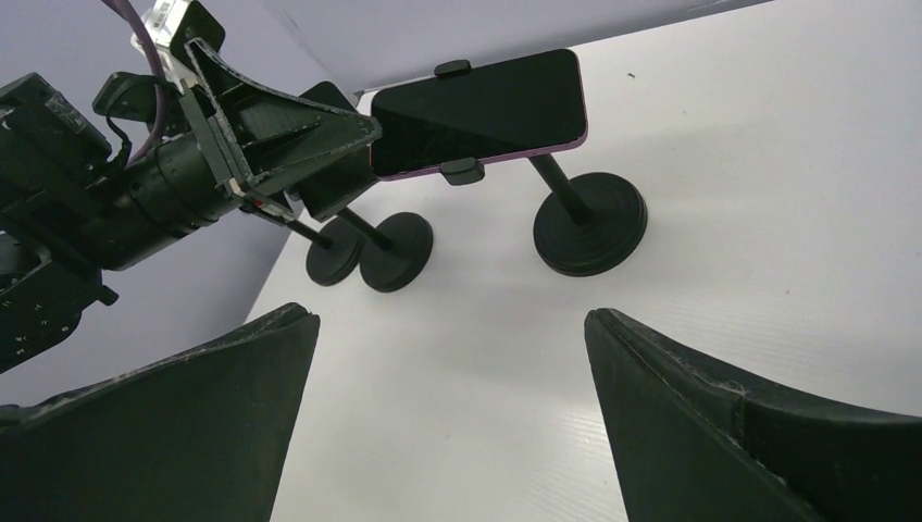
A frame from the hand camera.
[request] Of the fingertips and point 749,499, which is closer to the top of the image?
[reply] The fingertips.
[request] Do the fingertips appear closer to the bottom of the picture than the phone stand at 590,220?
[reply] Yes.
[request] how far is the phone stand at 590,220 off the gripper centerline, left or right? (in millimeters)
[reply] Right by 130 mm.
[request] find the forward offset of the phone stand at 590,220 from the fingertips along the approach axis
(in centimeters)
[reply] Around 23.7 cm.
